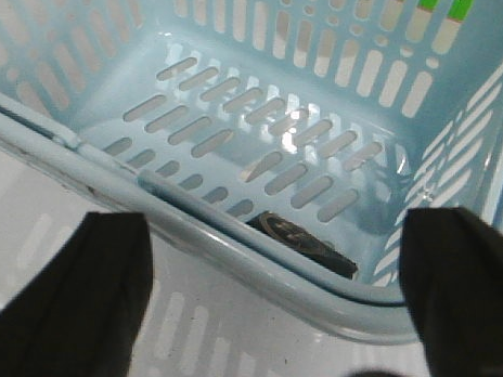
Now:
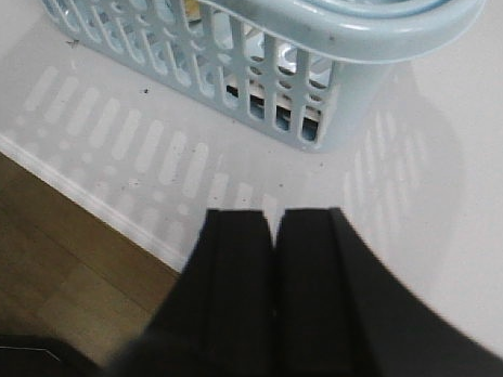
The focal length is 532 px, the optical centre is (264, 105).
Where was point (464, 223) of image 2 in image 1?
out of view
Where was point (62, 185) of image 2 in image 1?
hidden
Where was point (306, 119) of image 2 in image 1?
hidden
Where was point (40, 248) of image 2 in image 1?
hidden
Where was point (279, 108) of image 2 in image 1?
hidden
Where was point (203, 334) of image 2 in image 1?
on the gripper
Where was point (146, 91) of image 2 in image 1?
hidden
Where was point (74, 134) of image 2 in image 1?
hidden
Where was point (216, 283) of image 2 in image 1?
on the gripper
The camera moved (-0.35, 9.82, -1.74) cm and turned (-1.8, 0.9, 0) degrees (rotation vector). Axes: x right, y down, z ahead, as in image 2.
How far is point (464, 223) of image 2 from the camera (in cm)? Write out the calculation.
Match in image 1: out of view, so can't triangulate
Depth by eye ~ 36.4 cm
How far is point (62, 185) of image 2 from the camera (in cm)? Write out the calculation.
Match in image 1: hidden, so can't triangulate
Depth by eye ~ 36.7 cm
